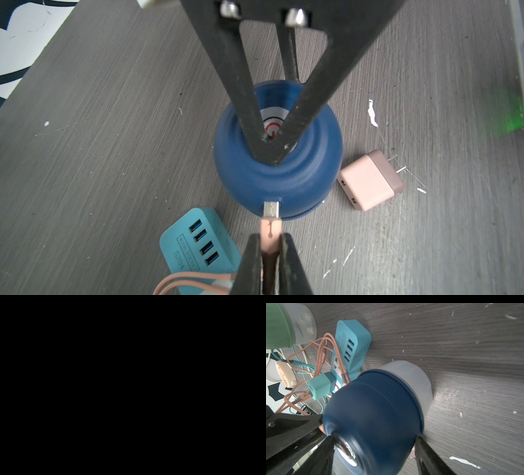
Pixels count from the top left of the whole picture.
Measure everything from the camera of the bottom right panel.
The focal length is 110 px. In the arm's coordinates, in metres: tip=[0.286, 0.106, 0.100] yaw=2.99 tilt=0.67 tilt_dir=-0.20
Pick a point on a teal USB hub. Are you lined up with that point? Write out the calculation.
Teal USB hub: pixel (353, 338)
Spot straight below the gripper: (380, 441)
Gap right in the picture ≈ -0.093 m
Gap up in the picture ≈ 0.069 m
Picture right, in the arm's axes = (cos(yaw), sin(yaw)) = (cos(2.99), sin(2.99)) = (-0.989, 0.151)
Picture up, in the arm's axes = (-sin(yaw), cos(yaw)) = (-0.151, -0.989)
Move = gap right × picture right + gap up × picture up = -0.093 × (-0.989, 0.151) + 0.069 × (-0.151, -0.989) = (0.082, -0.082) m
New position = tip + move = (0.286, 0.106) + (0.082, -0.082) = (0.368, 0.024) m
Length of the move = √(0.082² + (-0.082)²) = 0.116 m
Lined up (within 0.02 m)? 0.116 ≥ 0.02, so no
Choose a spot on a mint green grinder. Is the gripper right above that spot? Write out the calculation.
Mint green grinder: pixel (266, 324)
Spot straight below the gripper: (380, 441)
Gap right in the picture ≈ -0.250 m
Gap up in the picture ≈ 0.086 m
Picture right, in the arm's axes = (cos(yaw), sin(yaw)) = (cos(2.99), sin(2.99)) = (-0.989, 0.151)
Picture up, in the arm's axes = (-sin(yaw), cos(yaw)) = (-0.151, -0.989)
Move = gap right × picture right + gap up × picture up = -0.250 × (-0.989, 0.151) + 0.086 × (-0.151, -0.989) = (0.234, -0.123) m
New position = tip + move = (0.286, 0.106) + (0.234, -0.123) = (0.520, -0.017) m
Length of the move = √(0.234² + (-0.123)²) = 0.264 m
Lined up (within 0.02 m)? 0.264 ≥ 0.02, so no
